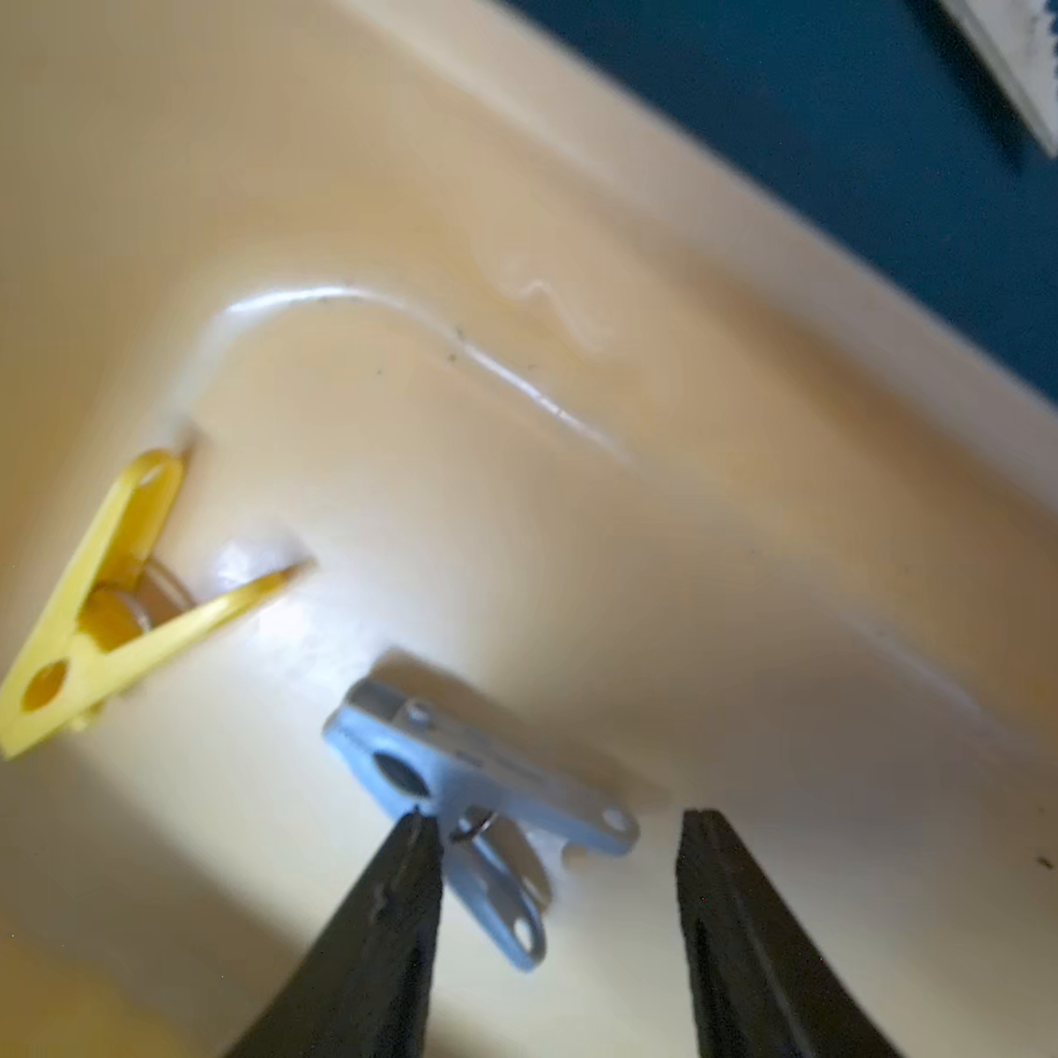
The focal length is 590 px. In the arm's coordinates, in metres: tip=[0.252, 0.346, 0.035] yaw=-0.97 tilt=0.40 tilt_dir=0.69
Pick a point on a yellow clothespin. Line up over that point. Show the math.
Yellow clothespin: pixel (90, 651)
Going straight down, the gripper lands at: (559, 826)
Error right in the picture ≈ -0.085 m
Error up in the picture ≈ 0.029 m
Picture right, in the arm's axes = (cos(yaw), sin(yaw)) = (cos(-0.97), sin(-0.97)) = (0.565, -0.825)
Picture up, in the arm's axes = (-sin(yaw), cos(yaw)) = (0.825, 0.565)
Move = error right · picture right + error up · picture up = -0.085 · (0.565, -0.825) + 0.029 · (0.825, 0.565) = (-0.024, 0.087) m
Target = tip + move = (0.252, 0.346) + (-0.024, 0.087) = (0.228, 0.433) m
Distance to move = √((-0.024)² + 0.087²) = 0.090 m
Lined up already (within 0.02 m)? 0.090 ≥ 0.02, so no
